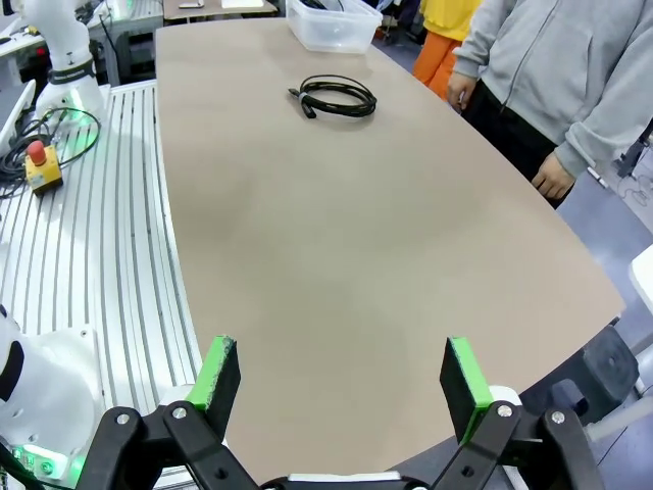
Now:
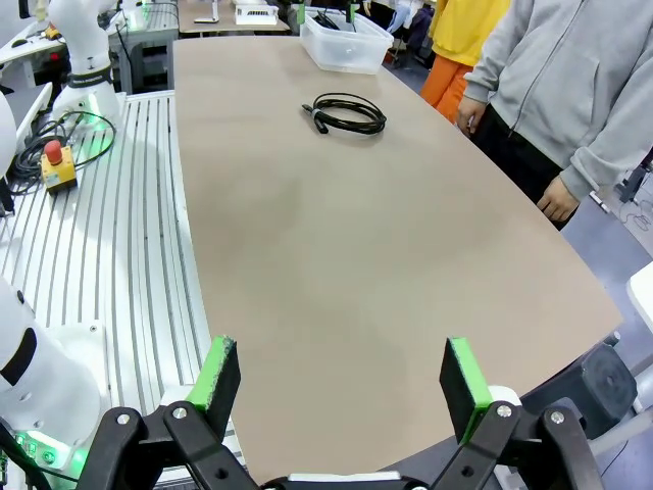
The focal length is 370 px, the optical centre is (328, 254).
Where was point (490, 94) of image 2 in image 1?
[480, 69]
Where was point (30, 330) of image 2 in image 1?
[16, 343]
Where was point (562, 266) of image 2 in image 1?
[563, 250]
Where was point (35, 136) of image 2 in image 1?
[19, 136]
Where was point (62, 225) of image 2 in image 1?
[49, 226]
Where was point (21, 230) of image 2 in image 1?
[9, 234]
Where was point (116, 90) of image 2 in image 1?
[100, 82]
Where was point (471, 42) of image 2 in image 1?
[464, 17]
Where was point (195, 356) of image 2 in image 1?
[187, 357]
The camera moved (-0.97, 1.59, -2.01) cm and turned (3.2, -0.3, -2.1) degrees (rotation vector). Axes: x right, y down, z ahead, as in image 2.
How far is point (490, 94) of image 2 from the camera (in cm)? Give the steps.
Match in image 1: (480, 69)
Lens distortion: too large to triangulate
Estimated depth ≈ 93.7 cm
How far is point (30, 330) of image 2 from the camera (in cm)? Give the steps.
Match in image 1: (16, 343)
Lens distortion: too large to triangulate
Estimated depth ≈ 27.7 cm
